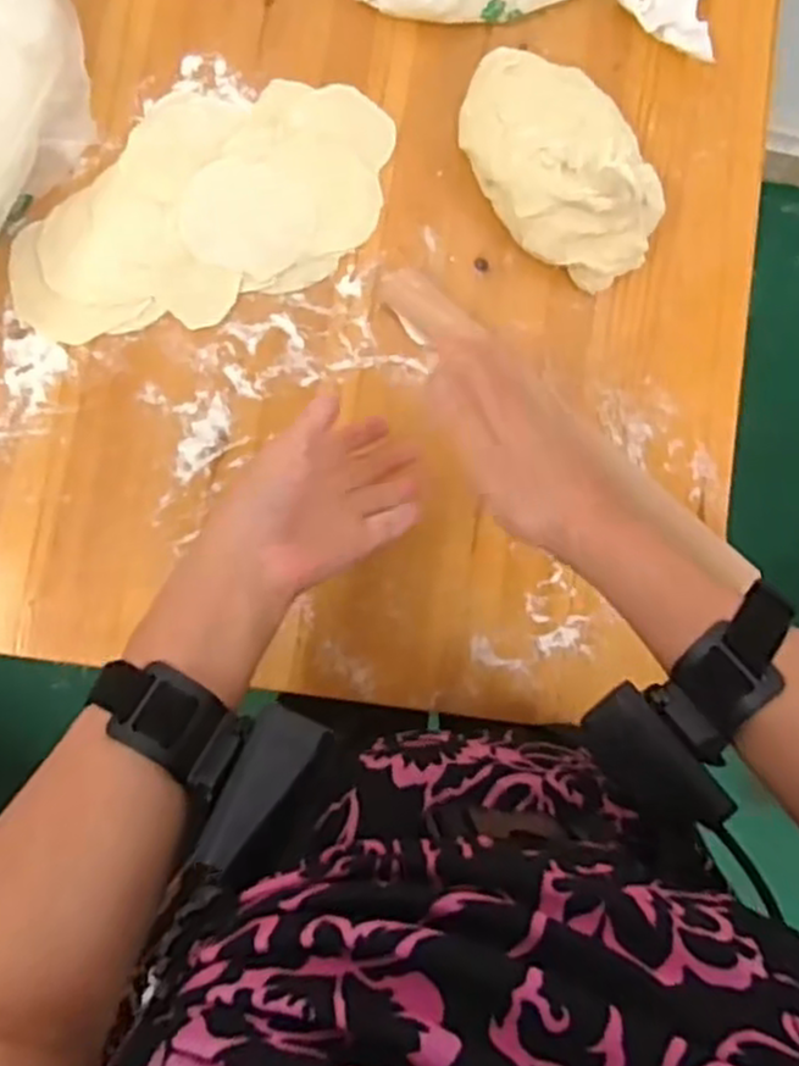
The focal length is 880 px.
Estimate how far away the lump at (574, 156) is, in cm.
56.5
